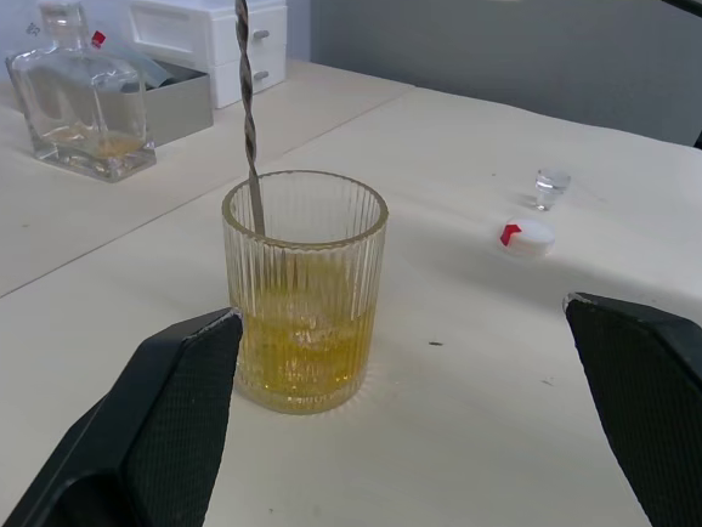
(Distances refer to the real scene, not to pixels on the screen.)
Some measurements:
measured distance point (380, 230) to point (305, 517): 0.119 meters.
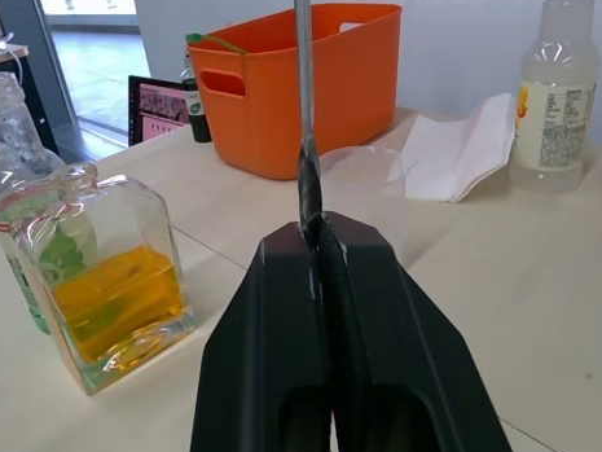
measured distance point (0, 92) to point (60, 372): 0.196 meters.
